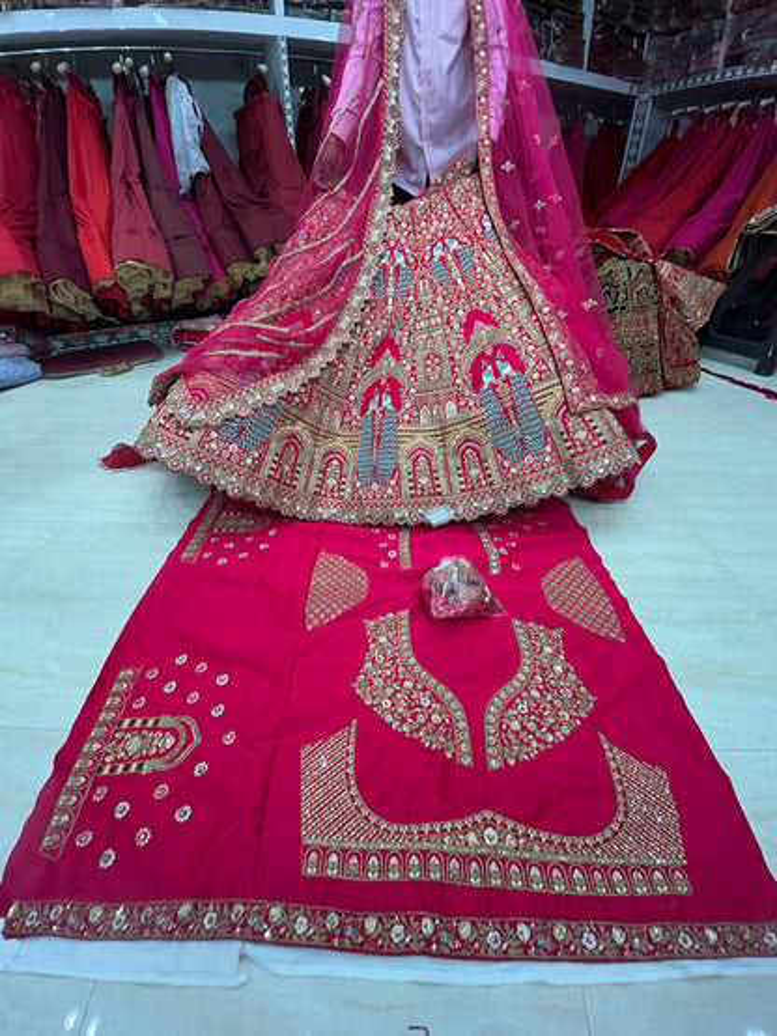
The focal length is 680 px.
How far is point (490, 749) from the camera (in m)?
1.249
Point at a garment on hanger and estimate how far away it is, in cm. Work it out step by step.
Location: (92, 193)
Opposite edges: (77, 75), (109, 312)
Apparent size = √((109 − 77)² + (312 − 75)²) = 239 px
Actual size ≈ 100.0 cm
Distance from the camera = focal length × actual size ÷ apparent size = 680 × 100.0 ÷ 239 = 284.5 cm
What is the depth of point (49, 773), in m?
1.240
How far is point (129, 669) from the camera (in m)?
1.401
